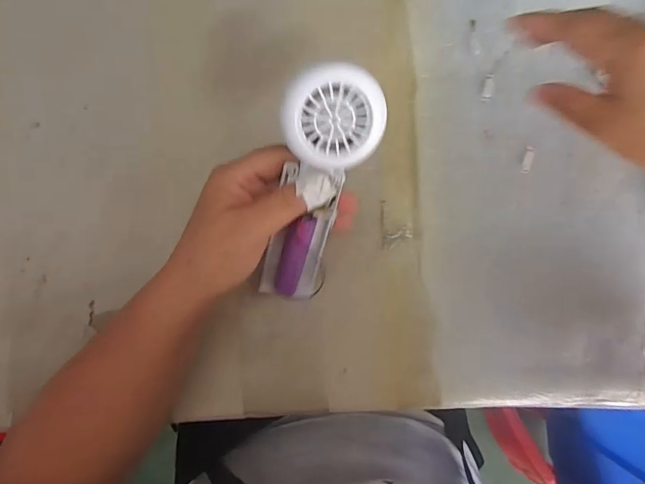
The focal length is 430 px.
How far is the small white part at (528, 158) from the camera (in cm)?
35.4
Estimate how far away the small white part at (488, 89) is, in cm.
36.0
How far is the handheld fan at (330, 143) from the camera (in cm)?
27.1
